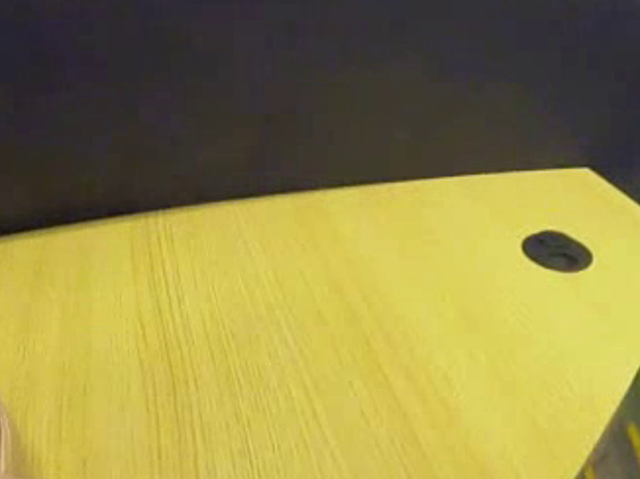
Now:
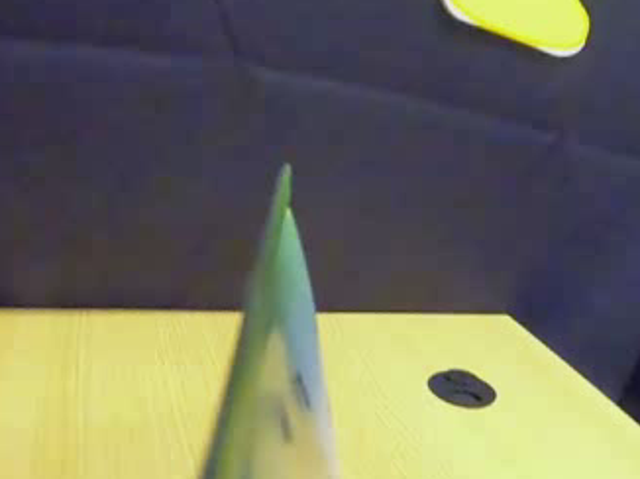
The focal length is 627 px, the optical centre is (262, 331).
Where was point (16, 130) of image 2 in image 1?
[57, 47]
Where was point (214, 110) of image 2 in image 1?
out of view
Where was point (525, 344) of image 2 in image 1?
[611, 198]
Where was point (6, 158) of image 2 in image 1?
[53, 76]
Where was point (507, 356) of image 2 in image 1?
[595, 212]
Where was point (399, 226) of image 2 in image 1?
[470, 92]
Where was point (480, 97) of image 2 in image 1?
out of view
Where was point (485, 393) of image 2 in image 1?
[580, 255]
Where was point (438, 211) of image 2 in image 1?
[508, 73]
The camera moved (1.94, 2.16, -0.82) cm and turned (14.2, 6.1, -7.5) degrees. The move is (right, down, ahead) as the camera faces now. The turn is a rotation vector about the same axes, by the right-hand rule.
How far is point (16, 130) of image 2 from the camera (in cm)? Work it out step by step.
In image 1: (57, 47)
Lens distortion: too large to triangulate
Estimated depth ≈ 38.1 cm
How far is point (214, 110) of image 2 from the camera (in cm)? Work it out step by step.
In image 1: out of view, so can't triangulate
Estimated depth ≈ 40.7 cm
